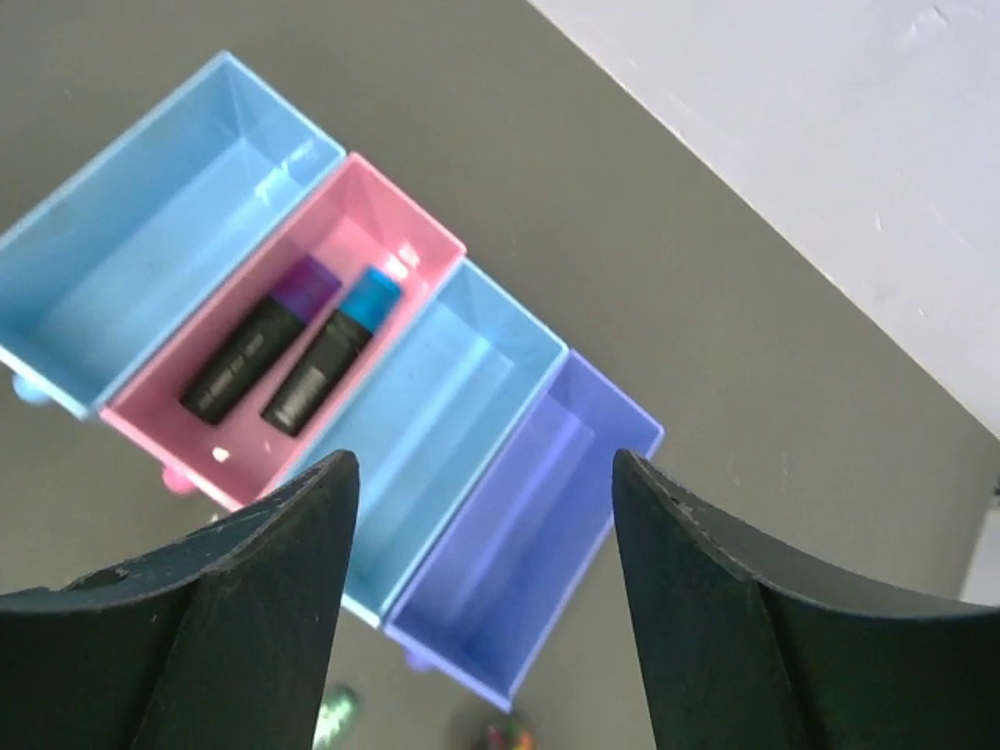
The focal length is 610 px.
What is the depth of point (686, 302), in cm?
44.8
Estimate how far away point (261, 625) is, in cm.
8.5
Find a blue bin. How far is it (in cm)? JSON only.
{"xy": [122, 250], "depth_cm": 32.3}
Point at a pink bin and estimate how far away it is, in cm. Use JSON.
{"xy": [360, 222], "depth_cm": 36.2}
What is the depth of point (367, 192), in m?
0.326
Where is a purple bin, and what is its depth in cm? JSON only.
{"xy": [477, 610], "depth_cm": 36.2}
